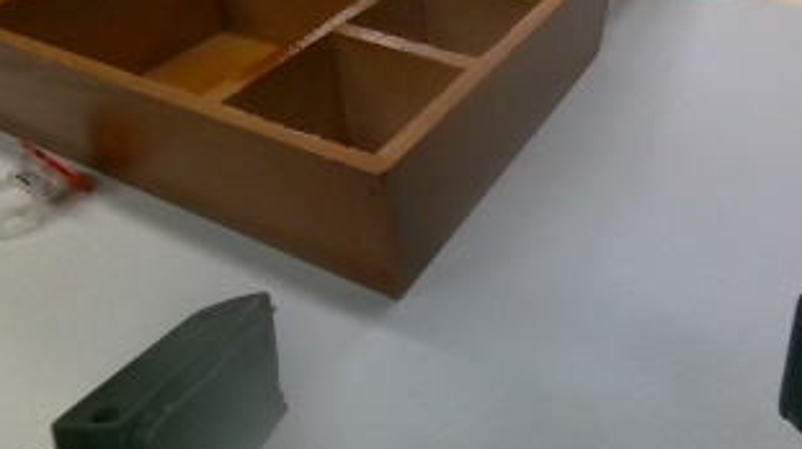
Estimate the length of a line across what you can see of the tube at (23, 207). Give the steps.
Physical size ≈ 3.5 cm
Opposite edges: (1, 238), (58, 161)
Size in pixels = √((58 - 1)² + (238 - 161)²) = 96 px
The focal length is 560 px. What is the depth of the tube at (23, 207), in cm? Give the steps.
Distance = focal length · physical size / size in pixels = 560 · 3.5 / 96 = 20.4 cm
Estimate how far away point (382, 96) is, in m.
0.204
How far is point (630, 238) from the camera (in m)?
0.197
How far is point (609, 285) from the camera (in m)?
0.183
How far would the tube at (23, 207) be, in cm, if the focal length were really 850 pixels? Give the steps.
Distance = focal length · physical size / size in pixels = 850 · 3.5 / 96 = 31.0 cm
